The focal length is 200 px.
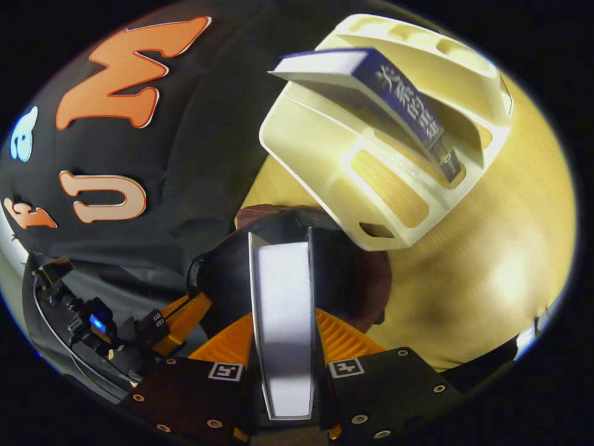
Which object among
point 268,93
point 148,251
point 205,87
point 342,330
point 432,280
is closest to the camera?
point 342,330

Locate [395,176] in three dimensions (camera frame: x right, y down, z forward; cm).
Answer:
(15.8, -8.4, 28.3)

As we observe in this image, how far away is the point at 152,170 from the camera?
0.431 metres

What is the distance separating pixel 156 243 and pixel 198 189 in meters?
0.304

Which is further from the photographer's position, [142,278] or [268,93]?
[142,278]

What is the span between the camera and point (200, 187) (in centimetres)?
57.9

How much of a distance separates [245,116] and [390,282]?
1.755 feet

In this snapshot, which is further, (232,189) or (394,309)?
(232,189)

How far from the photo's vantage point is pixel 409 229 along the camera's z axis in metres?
0.261

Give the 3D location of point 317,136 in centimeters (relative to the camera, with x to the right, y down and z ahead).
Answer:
(3.6, -16.0, 29.9)

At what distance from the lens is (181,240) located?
2.310 feet

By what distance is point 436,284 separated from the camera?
21.6 centimetres

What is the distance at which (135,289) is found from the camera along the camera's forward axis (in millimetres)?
636

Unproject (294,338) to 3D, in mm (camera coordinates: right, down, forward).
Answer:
(0, 85, 110)

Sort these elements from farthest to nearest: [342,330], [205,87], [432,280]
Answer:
1. [205,87]
2. [432,280]
3. [342,330]

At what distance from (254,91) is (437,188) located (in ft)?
1.537

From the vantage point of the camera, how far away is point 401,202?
0.274 m

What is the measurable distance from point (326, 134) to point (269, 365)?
349mm

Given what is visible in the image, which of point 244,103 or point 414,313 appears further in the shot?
point 244,103

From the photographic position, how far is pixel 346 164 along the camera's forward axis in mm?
349

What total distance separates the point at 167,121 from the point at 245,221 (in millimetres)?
347

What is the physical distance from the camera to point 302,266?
0.127 m

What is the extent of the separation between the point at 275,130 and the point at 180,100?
28.9cm
